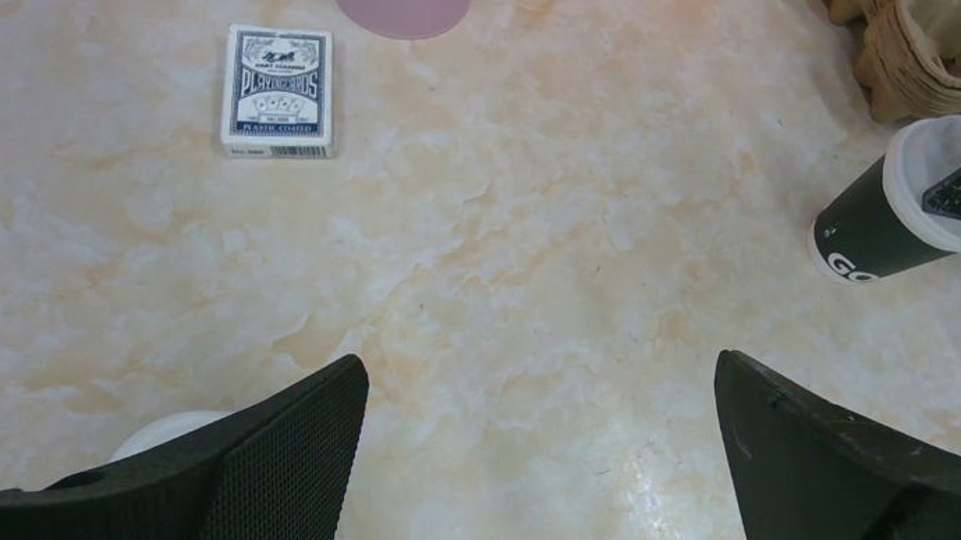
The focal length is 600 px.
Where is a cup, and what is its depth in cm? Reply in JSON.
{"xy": [876, 235], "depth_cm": 40.0}
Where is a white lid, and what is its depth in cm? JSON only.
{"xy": [942, 142], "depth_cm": 36.5}
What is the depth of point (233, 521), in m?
0.084
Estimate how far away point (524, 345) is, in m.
0.385
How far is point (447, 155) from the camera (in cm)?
41.9
